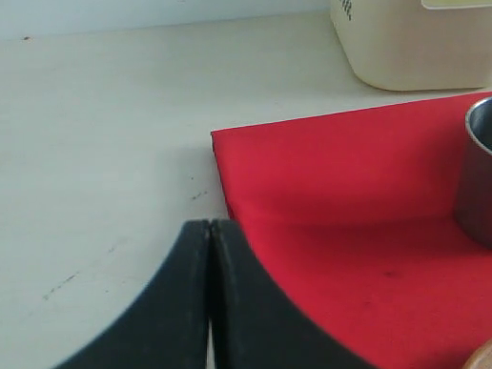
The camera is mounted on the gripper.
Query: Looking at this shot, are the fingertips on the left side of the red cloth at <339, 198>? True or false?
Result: true
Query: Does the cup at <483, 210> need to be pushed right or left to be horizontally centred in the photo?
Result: left
